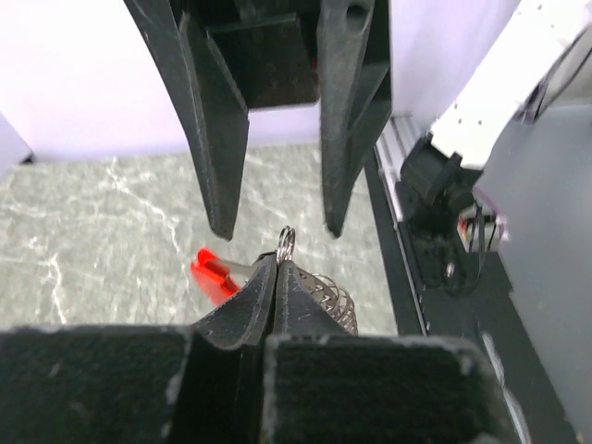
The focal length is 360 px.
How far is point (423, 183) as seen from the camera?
43.7 centimetres

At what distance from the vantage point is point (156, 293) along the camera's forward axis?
0.512 m

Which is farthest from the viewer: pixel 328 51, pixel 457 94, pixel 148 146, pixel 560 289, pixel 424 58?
pixel 148 146

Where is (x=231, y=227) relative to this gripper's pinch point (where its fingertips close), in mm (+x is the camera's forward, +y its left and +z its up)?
(12, 22, 16)

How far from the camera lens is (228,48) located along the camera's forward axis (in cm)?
15.9

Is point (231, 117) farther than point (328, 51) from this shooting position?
Yes

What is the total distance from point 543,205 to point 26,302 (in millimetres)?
786

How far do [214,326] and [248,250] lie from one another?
471mm

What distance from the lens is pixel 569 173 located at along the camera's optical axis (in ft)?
1.941

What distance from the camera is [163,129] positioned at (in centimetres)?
73.7

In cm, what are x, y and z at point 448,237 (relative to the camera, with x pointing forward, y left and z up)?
(51.1, -21.7, -1.8)

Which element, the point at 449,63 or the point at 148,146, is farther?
the point at 148,146

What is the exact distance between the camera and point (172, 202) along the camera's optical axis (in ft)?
2.062

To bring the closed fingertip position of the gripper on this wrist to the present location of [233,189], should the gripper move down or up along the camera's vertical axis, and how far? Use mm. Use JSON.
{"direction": "up", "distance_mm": 34}

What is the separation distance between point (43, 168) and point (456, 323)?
0.793 metres

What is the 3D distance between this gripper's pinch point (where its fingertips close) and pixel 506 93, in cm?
34.9

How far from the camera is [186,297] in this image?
0.503 metres

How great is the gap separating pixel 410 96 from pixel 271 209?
1.186 feet

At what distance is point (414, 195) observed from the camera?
22.85 inches

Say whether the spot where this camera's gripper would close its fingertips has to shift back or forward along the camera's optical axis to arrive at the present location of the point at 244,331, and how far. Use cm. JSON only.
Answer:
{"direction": "back", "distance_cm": 7.3}

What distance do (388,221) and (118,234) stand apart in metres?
0.435

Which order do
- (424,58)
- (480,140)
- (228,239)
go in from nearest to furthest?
(228,239), (480,140), (424,58)

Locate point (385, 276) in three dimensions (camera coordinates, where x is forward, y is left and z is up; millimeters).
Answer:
(499, -125, -71)

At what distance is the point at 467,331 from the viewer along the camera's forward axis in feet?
1.430

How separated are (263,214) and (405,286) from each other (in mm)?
248

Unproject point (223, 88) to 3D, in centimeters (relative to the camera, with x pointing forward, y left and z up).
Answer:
(15.9, 3.1, 6.0)

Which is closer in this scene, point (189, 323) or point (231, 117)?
point (231, 117)
